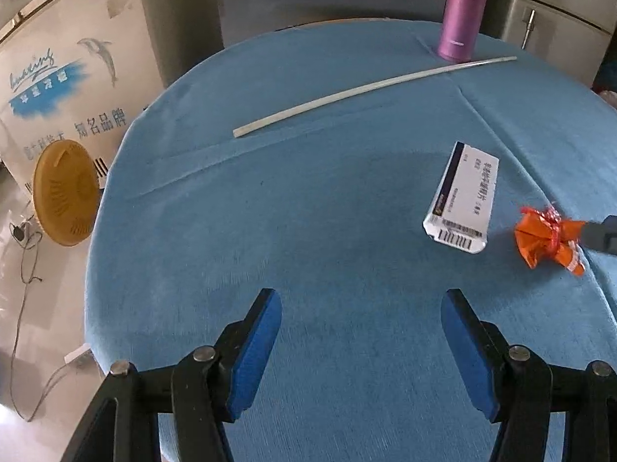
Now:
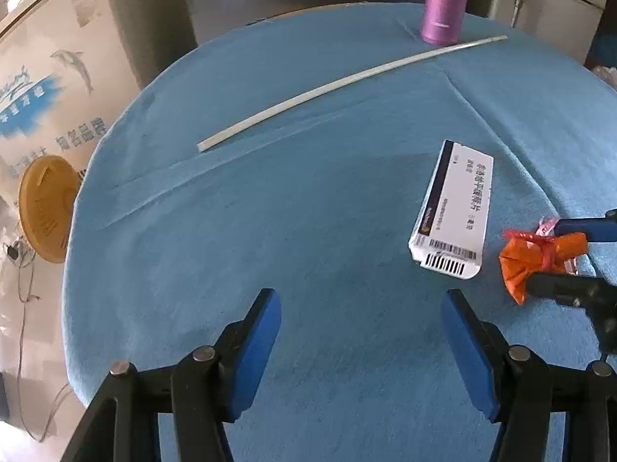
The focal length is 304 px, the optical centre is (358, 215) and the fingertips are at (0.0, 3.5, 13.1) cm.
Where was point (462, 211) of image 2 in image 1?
[470, 199]
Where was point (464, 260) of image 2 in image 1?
[472, 237]
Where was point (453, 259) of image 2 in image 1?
[462, 236]
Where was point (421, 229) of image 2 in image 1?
[435, 210]
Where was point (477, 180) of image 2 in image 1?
[484, 175]
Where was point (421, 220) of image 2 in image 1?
[435, 204]
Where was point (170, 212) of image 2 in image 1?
[204, 186]
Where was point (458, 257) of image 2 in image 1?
[466, 234]
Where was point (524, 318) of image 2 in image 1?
[525, 296]
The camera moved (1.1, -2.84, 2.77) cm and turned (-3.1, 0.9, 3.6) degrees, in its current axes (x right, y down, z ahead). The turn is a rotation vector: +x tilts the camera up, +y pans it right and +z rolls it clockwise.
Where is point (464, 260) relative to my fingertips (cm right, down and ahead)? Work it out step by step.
Match in image 1: (472, 237)
Lens distortion: small
Corrected for the turn = (472, 237) rotated by (3.1, -0.9, -3.6) degrees = (467, 213)
Parallax in y = 213 - 260 = -47 px
Pixels from centre = 213 - 215 = -2 px
Depth = (focal length × move down - pixels from centre × move ahead) / parallax = (304 × (-2.84) - (-2) × 2.77) / (-47) = (-863.36 - (-5.54)) / (-47) = -857.82 / (-47) = 18.3 cm
Right of the camera ≈ 6.7 cm
Down from the camera ≈ 2.9 cm
Offset = (right, down, depth) - fingertips = (6.7, 2.9, 18.3) - (0.0, 3.5, 13.1) = (6.7, -0.6, 5.2) cm
If I closed now, would that point be between the fingertips? no
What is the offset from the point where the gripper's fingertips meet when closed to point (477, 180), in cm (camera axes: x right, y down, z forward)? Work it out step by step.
Match in image 1: (484, 175)
Lens distortion: too large to triangulate
Estimated depth ≈ 21.8 cm
Right of the camera ≈ 9.1 cm
Down from the camera ≈ -2.7 cm
Offset = (right, down, depth) - fingertips = (9.1, -2.7, 21.8) - (0.0, 3.5, 13.1) = (9.1, -6.2, 8.7) cm
If I closed now, would that point be between the fingertips? no
